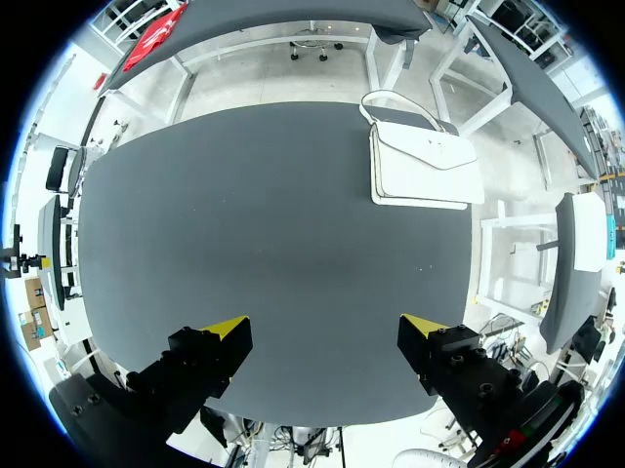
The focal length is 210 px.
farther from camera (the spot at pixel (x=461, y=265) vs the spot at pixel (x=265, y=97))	The spot at pixel (x=265, y=97).
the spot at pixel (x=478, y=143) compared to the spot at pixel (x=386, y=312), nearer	The spot at pixel (x=386, y=312).
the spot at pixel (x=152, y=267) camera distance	32.8 cm.
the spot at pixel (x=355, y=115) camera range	32.8 cm.
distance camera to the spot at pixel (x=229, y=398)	33.2 cm.
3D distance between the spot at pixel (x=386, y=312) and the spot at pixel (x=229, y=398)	40.0 cm.
